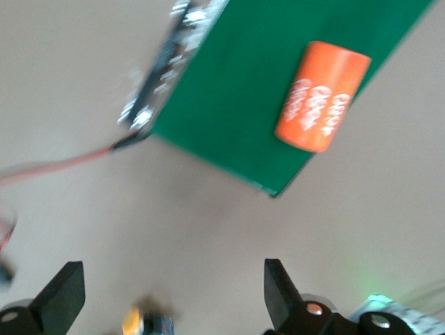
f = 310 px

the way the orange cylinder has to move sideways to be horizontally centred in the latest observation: left.
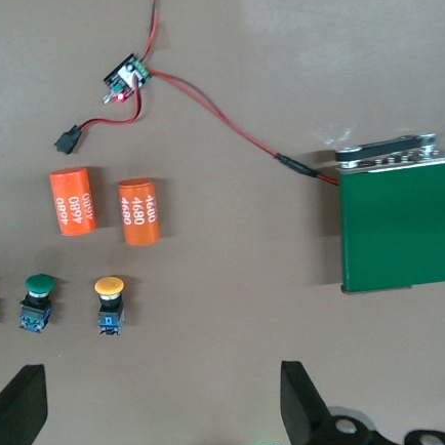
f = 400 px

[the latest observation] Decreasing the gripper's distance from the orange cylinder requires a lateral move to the left.
